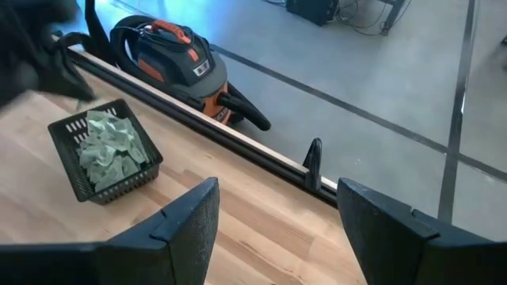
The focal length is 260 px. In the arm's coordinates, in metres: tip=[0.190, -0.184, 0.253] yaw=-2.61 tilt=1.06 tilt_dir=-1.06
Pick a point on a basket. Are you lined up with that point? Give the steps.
Basket: pixel (69, 129)
Where the gripper would land if lowered vertically: below the image
Error right in the image ≈ -0.295 m
Error up in the image ≈ 0.213 m
Image right, in the arm's axes = (cos(yaw), sin(yaw)) = (cos(-2.61), sin(-2.61)) = (-0.862, -0.507)
Image up, in the arm's axes = (-sin(yaw), cos(yaw)) = (0.507, -0.862)
Move = error right × image right + error up × image up = -0.295 × (-0.862, -0.507) + 0.213 × (0.507, -0.862) = (0.362, -0.034) m
Goal = tip + move = (0.190, -0.184) + (0.362, -0.034) = (0.552, -0.218) m
Distance to move = √(0.362² + (-0.034)²) = 0.364 m
Lined up (within 0.02 m)? 0.364 ≥ 0.02, so no
